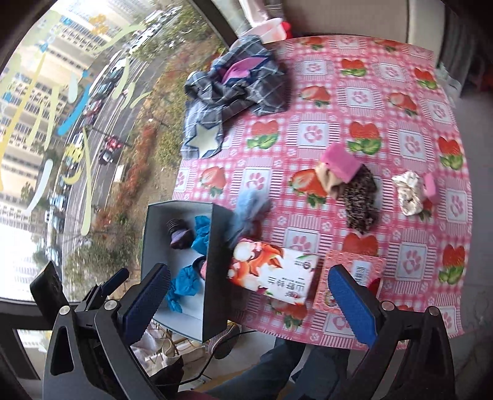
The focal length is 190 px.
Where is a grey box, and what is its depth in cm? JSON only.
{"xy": [204, 317], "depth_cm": 31.2}
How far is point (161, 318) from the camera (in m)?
0.373
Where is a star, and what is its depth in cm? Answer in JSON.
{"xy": [204, 139], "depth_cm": 50.3}
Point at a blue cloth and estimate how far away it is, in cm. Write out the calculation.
Pixel: (202, 222)
Edge pixels: (198, 252), (203, 215)
Span in the image = sqrt((203 - 198)^2 + (252 - 215)^2) = 37 px
Physical span: about 8.7 cm
Depth = focal length * physical span / span in the image = 190 * 8.7 / 37 = 44.7 cm
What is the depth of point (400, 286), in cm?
26.1
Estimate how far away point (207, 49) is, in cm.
88.7
